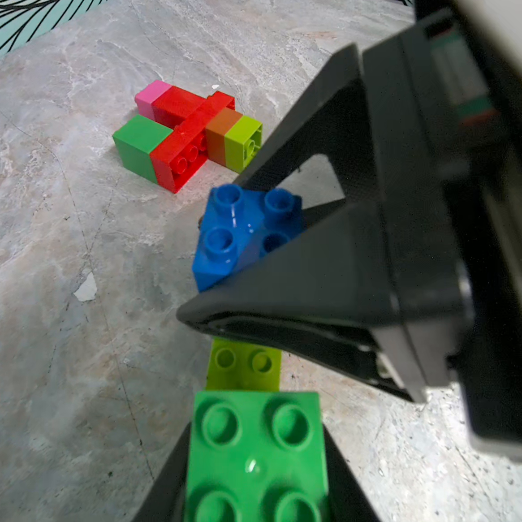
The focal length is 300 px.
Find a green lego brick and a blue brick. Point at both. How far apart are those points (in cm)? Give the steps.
Green lego brick: at (256, 475), depth ≈ 6.6 cm
Blue brick: at (253, 222), depth ≈ 9.7 cm
Difference in the image plane ≈ 5.6 cm
Depth difference = 9.7 - 6.6 = 3.1 cm
Distance = √(difference in the image plane² + depth difference²) = √(5.6² + 3.1²) = 6.4 cm
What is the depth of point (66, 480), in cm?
15.8
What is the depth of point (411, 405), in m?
0.176
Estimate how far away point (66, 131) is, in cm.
29.5
